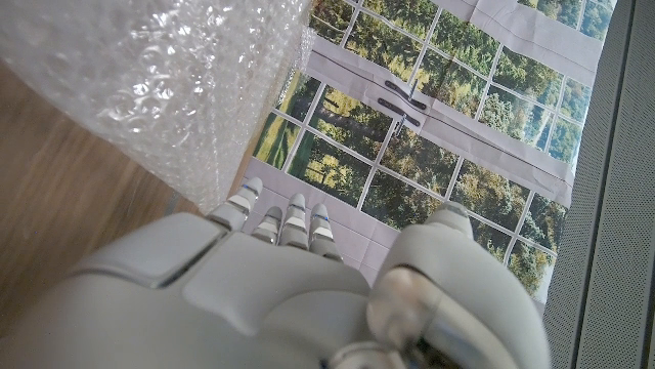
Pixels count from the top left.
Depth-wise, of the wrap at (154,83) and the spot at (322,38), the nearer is the wrap at (154,83).
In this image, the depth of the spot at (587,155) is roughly 49.0 in.
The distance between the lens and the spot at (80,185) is 5.4 in.
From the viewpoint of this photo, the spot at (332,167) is 22.0 in away.
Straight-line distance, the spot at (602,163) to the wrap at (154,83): 71.9 in.
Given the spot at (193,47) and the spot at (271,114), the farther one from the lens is the spot at (271,114).
